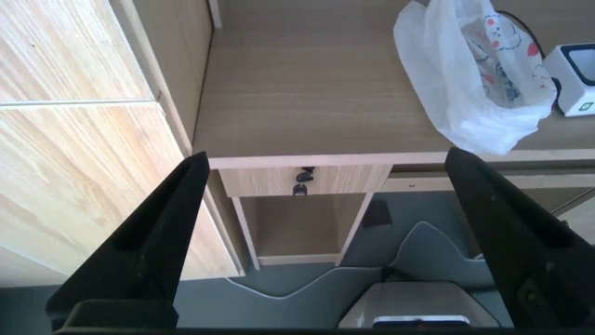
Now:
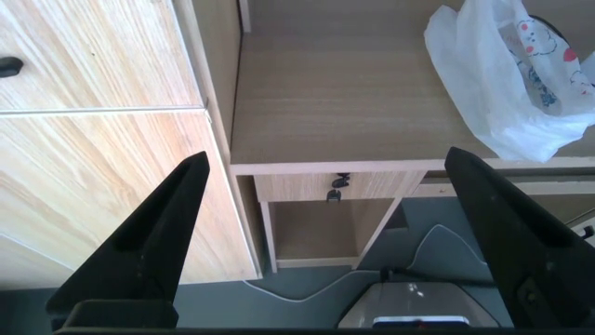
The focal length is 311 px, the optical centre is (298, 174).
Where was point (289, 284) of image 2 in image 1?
[272, 281]
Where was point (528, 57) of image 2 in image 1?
[495, 52]
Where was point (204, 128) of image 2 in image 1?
[159, 122]
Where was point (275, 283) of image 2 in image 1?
[258, 280]
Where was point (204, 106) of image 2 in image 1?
[156, 99]
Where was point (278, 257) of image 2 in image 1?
[259, 254]
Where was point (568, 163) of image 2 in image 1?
[530, 156]
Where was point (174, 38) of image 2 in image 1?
[113, 29]
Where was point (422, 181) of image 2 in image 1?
[390, 176]
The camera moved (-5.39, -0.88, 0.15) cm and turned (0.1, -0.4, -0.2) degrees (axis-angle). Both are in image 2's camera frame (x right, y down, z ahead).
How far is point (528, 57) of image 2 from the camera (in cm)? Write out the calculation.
Same point in image 1: (495, 52)
Lens distortion: small
Without the rotation = (495, 52) rotated by (-0.1, 0.4, 0.2) degrees = (498, 53)
Parallax in x = 498 − 528 = -30 px
Pixels from centre = 498 − 298 = 200 px
Depth = (focal length × move right − pixels from centre × move ahead) ÷ parallax = (311 × (-5.39) − 200 × 0.15) ÷ (-30) = (-1676.29 − 30) ÷ (-30) = -1706.29 ÷ (-30) = 56.9 cm
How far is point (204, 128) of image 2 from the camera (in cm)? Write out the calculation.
Same point in image 1: (159, 122)
Lens distortion: small
Without the rotation = (159, 122) rotated by (-0.1, 0.4, 0.2) degrees = (162, 122)
Parallax in x = 162 − 204 = -42 px
Pixels from centre = 162 − 298 = -136 px
Depth = (focal length × move right − pixels from centre × move ahead) ÷ parallax = (311 × (-5.39) − (-136) × 0.15) ÷ (-42) = (-1676.29 − (-20.4)) ÷ (-42) = -1655.89 ÷ (-42) = 39.4 cm
